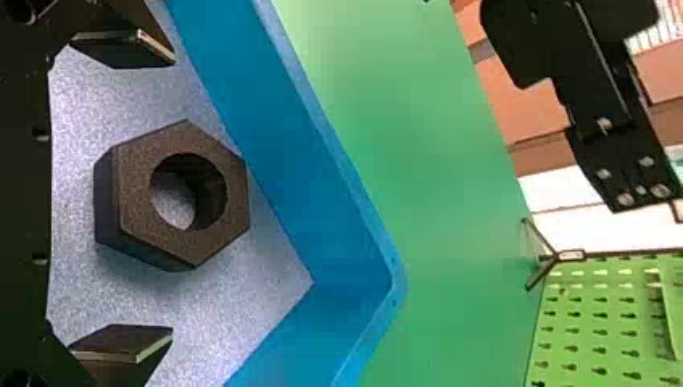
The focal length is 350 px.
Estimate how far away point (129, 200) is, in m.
0.20
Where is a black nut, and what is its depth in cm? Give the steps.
Pixel: (179, 150)
Edge pixels: (172, 126), (172, 270)
Size in the image = 270 - 126 = 144 px
Physical size ≈ 9.4 cm
Distance from the camera = focal length · physical size / size in the image = 350 · 9.4 / 144 = 22.8 cm
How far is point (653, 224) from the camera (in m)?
1.07
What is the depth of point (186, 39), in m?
0.28
